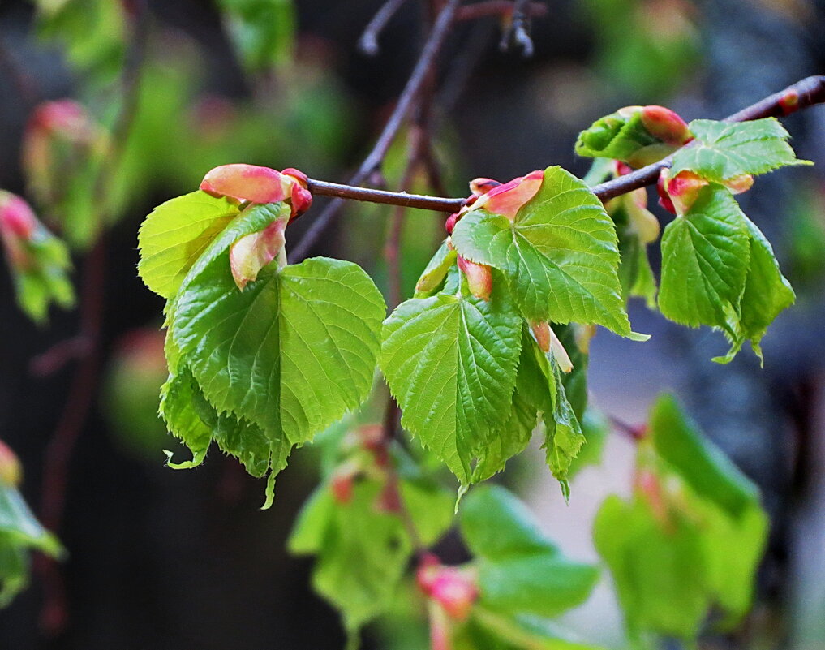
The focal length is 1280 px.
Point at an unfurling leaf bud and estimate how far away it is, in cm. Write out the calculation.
Position in the image: (259, 185)
Edges: (204, 178), (311, 194)
Size in pixels = sqrt((311 - 204)^2 + (194 - 178)^2) = 108 px
Actual size: about 1.8 cm
Depth = focal length * actual size / size in pixels = 1280 * 1.8 / 108 = 21.3 cm
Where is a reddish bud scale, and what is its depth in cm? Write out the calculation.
Position in the image: (666, 126)
Edges: (642, 109), (689, 140)
Size in pixels = sqrt((689 - 642)^2 + (140 - 109)^2) = 56 px
Actual size: about 1.1 cm
Depth = focal length * actual size / size in pixels = 1280 * 1.1 / 56 = 25.1 cm
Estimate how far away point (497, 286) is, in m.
0.22
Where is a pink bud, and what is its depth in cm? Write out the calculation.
Position in the image: (255, 251)
Edges: (233, 277), (286, 219)
Size in pixels = sqrt((286 - 233)^2 + (277 - 219)^2) = 79 px
Actual size: about 1.3 cm
Depth = focal length * actual size / size in pixels = 1280 * 1.3 / 79 = 21.1 cm
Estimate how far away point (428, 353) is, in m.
0.22
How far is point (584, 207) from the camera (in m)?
0.22
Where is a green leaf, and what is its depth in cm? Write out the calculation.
Position in the image: (281, 342)
Edges: (173, 321), (375, 358)
Size in pixels = sqrt((375 - 173)^2 + (358 - 321)^2) = 205 px
Actual size: about 3.5 cm
Depth = focal length * actual size / size in pixels = 1280 * 3.5 / 205 = 21.9 cm
